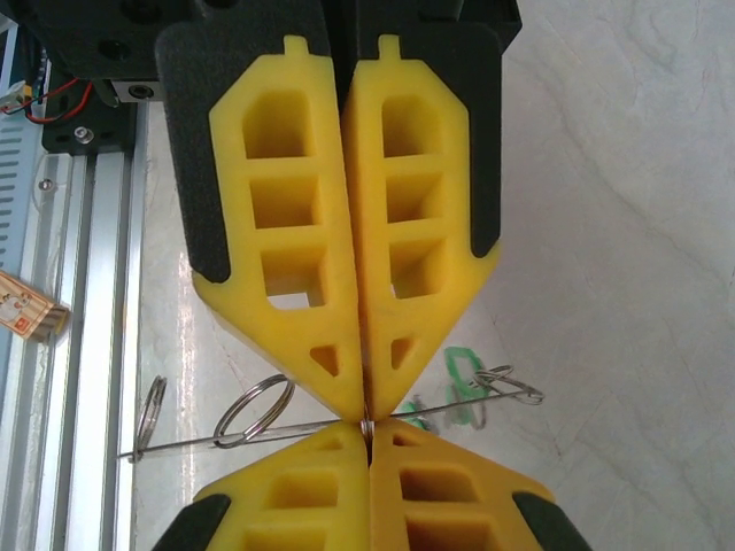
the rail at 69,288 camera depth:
32.9 cm.
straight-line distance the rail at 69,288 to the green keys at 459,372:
29.0 cm.
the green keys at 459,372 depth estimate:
31.6 cm.
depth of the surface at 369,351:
7.9 cm.
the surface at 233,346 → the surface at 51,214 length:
18.2 cm.
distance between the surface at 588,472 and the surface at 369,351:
28.8 cm.
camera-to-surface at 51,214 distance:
34.7 cm.
